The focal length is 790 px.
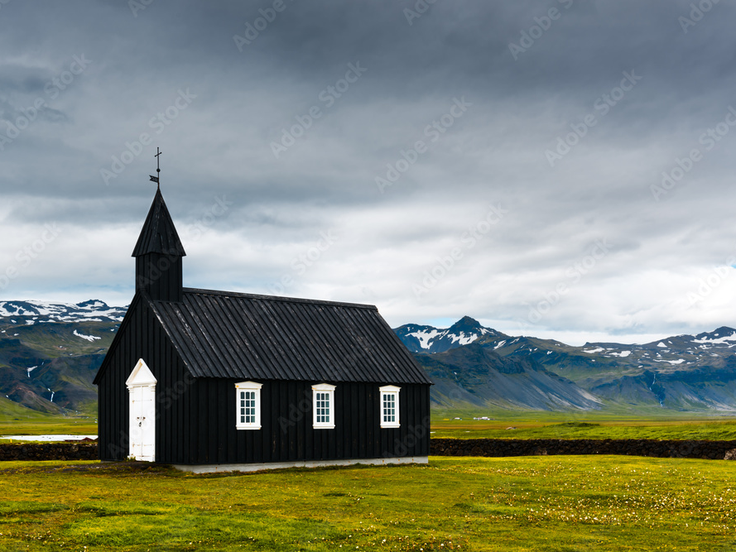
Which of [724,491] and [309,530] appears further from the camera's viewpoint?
[724,491]

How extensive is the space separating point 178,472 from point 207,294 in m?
9.53

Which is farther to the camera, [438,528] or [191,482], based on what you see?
[191,482]

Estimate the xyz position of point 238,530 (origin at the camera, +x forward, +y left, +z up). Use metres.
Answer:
(17.30, 2.86, -5.60)

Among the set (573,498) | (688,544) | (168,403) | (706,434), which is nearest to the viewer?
(688,544)

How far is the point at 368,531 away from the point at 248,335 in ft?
66.6

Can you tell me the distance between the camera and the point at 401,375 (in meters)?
40.8

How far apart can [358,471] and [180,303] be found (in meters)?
11.2

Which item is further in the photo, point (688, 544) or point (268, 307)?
point (268, 307)

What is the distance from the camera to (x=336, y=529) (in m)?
17.8

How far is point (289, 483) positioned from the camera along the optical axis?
28.7 m

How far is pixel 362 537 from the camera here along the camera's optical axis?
16.8 m

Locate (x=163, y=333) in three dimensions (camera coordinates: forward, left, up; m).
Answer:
(34.23, 8.89, -2.49)

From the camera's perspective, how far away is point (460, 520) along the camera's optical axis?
1980 centimetres

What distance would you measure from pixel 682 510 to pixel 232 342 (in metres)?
20.6

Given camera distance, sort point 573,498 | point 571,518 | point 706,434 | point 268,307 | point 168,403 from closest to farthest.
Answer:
point 571,518, point 573,498, point 168,403, point 268,307, point 706,434

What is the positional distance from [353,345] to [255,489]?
15.3 m

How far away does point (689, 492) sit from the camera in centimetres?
2617

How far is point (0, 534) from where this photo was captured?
648 inches

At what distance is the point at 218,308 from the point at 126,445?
752 centimetres

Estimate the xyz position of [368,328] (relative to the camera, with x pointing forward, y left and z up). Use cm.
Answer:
(4347, -4, -293)

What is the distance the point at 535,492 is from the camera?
2639cm

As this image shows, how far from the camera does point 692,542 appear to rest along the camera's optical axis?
55.5 ft
